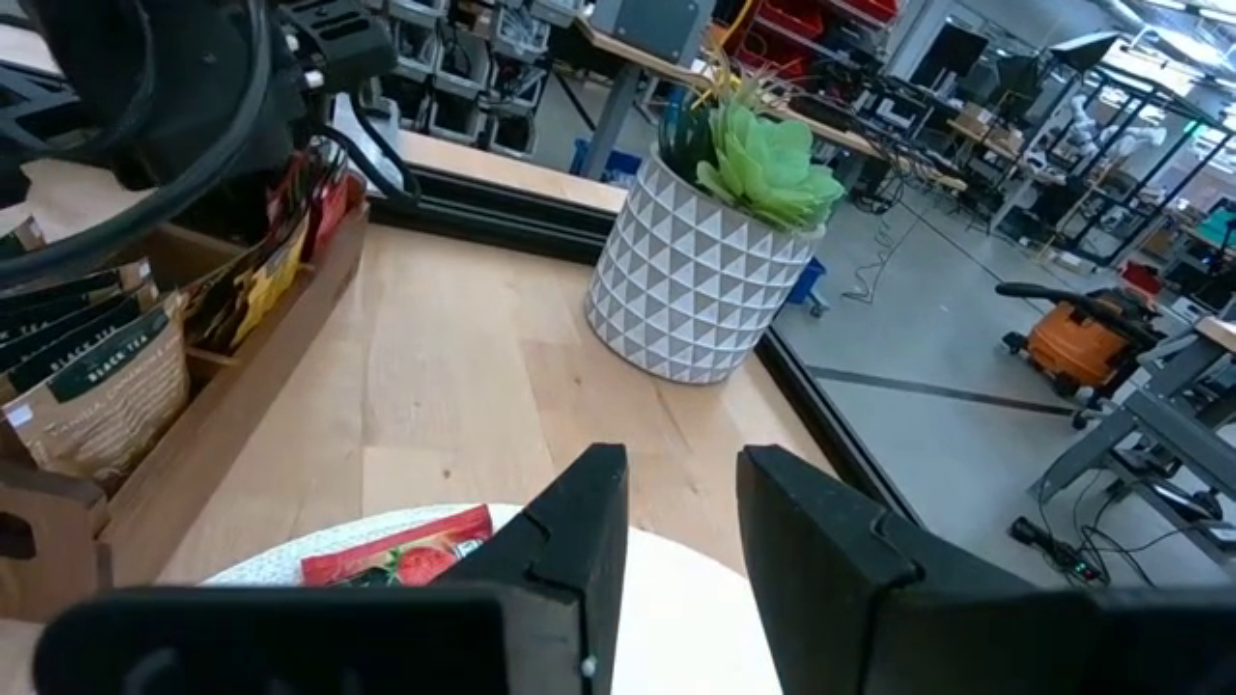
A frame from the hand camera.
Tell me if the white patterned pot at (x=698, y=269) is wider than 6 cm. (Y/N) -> Y
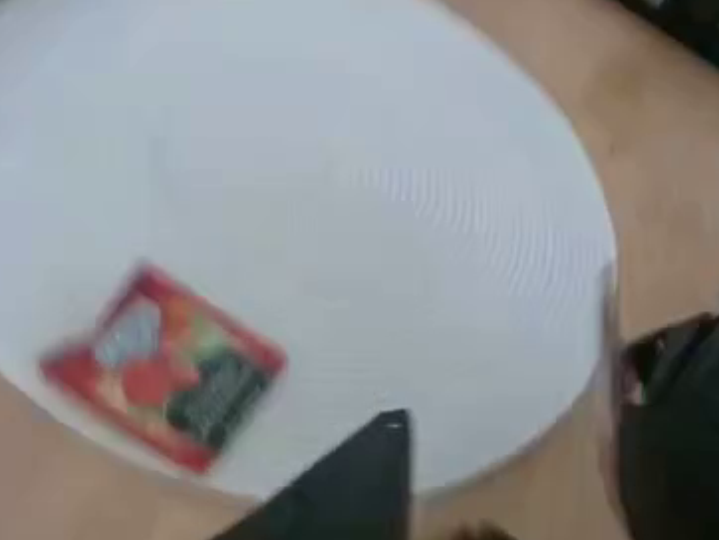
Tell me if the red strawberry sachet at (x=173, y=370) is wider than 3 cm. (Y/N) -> Y
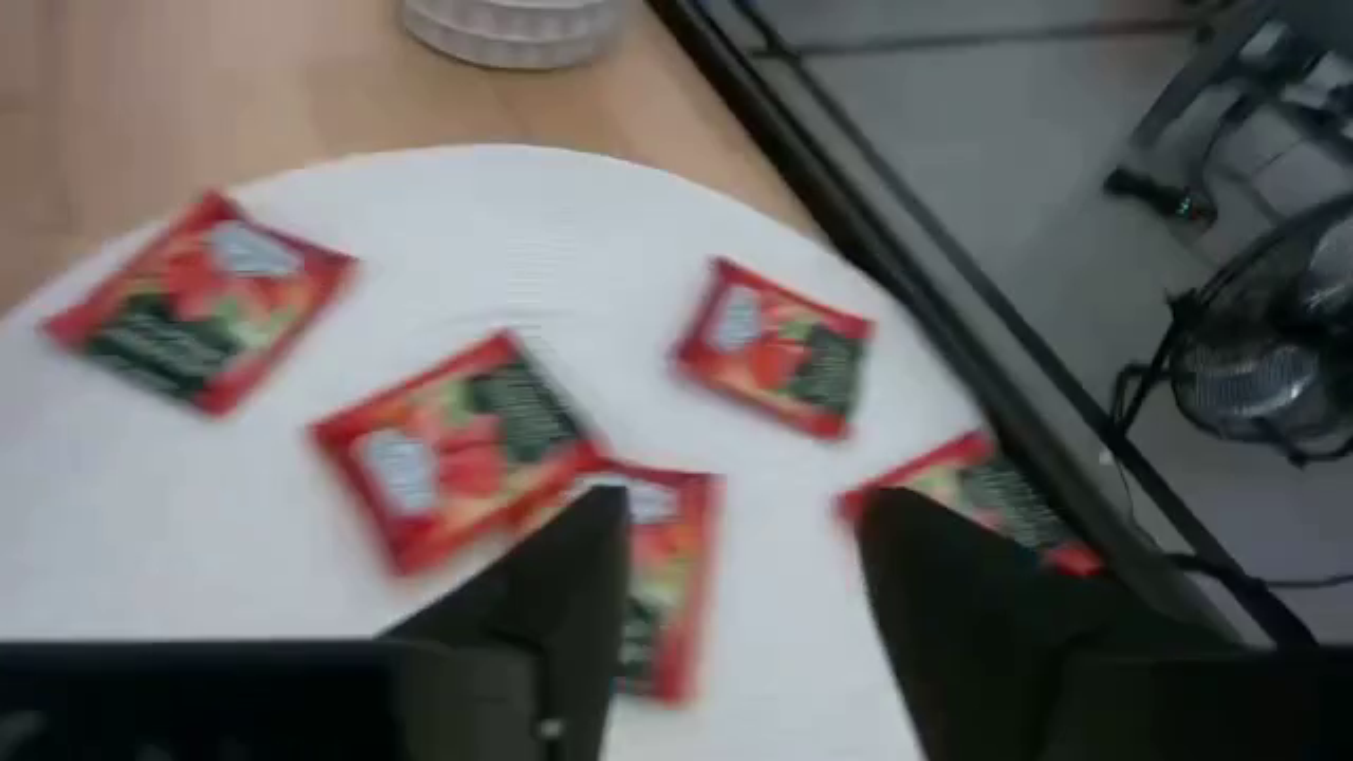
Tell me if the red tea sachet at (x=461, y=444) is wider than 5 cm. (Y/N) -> Y
